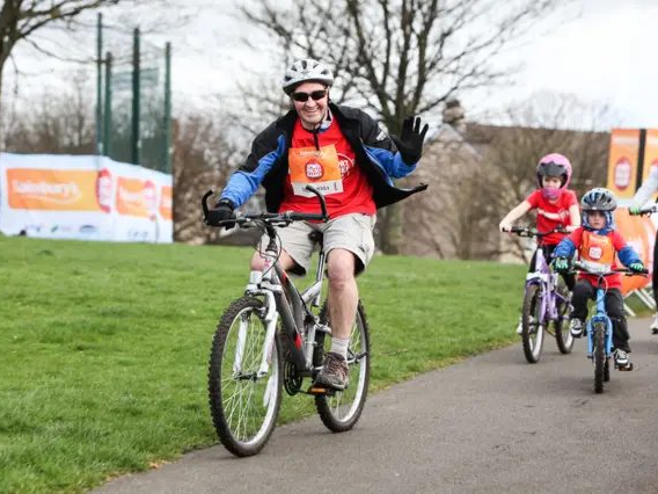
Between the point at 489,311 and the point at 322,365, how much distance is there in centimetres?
802

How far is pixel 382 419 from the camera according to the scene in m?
6.45

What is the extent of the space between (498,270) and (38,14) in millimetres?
11639

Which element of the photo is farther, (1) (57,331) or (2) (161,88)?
(2) (161,88)

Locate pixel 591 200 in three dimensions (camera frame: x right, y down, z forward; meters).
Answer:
(1.97, -0.35, 8.47)

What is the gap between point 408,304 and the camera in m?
13.3

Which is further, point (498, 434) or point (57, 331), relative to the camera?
point (57, 331)

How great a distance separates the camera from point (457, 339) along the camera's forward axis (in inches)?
420

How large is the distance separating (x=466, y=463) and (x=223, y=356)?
1.20 m

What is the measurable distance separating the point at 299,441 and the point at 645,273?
3.28m

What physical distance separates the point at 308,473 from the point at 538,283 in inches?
198

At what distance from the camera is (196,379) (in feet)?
24.0

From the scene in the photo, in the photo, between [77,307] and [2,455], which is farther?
[77,307]

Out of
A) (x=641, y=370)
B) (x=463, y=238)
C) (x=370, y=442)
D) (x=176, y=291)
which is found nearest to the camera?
(x=370, y=442)

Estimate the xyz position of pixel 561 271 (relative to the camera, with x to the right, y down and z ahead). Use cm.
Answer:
(176, 19, 853)

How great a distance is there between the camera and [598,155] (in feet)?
188

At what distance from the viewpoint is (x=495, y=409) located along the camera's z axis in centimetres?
674

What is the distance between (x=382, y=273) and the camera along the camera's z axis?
1840cm

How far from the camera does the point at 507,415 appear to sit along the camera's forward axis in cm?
653

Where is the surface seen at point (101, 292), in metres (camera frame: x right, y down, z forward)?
(-2.39, 0.48, 11.84)

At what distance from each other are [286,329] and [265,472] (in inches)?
34.1

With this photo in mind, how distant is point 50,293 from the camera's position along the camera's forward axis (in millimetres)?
11532

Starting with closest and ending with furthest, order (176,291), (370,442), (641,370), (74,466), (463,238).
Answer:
(74,466) < (370,442) < (641,370) < (176,291) < (463,238)
